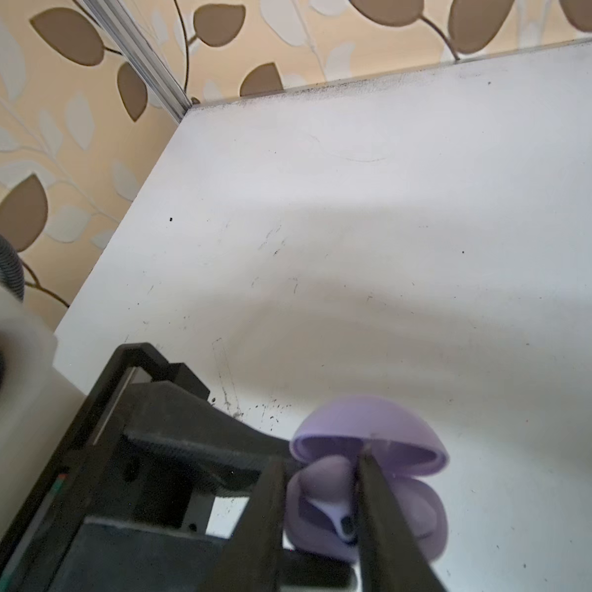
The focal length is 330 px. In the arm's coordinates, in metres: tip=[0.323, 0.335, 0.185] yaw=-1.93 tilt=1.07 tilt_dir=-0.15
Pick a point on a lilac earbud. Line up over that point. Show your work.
Lilac earbud: at (326, 479)
Spot straight below the gripper: (320, 477)
Offset right in the picture ≈ 0.002 m
Offset up in the picture ≈ 0.000 m
Picture right, in the arm's axes = (cos(yaw), sin(yaw)) = (cos(-1.93), sin(-1.93)) = (-0.352, -0.936)
Picture up, in the arm's axes = (-sin(yaw), cos(yaw)) = (0.936, -0.352)
Move = offset right × picture right + offset up × picture up = 0.002 × (-0.352, -0.936) + 0.000 × (0.936, -0.352) = (-0.001, -0.002) m
Goal = tip + move = (0.323, 0.335) + (-0.001, -0.002) = (0.322, 0.333) m
Distance to move = √((-0.001)² + (-0.002)²) = 0.002 m
Already lined up (within 0.02 m)? 0.002 < 0.02, so yes
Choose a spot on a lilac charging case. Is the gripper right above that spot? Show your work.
Lilac charging case: at (352, 422)
Spot straight below the gripper: (320, 477)
Offset right in the picture ≈ 0.011 m
Offset up in the picture ≈ 0.014 m
Picture right, in the arm's axes = (cos(yaw), sin(yaw)) = (cos(-1.93), sin(-1.93)) = (-0.352, -0.936)
Picture up, in the arm's axes = (-sin(yaw), cos(yaw)) = (0.936, -0.352)
Move = offset right × picture right + offset up × picture up = 0.011 × (-0.352, -0.936) + 0.014 × (0.936, -0.352) = (0.009, -0.015) m
Goal = tip + move = (0.323, 0.335) + (0.009, -0.015) = (0.332, 0.320) m
Distance to move = √(0.009² + (-0.015)²) = 0.017 m
Lined up (within 0.02 m)? 0.017 < 0.02, so yes
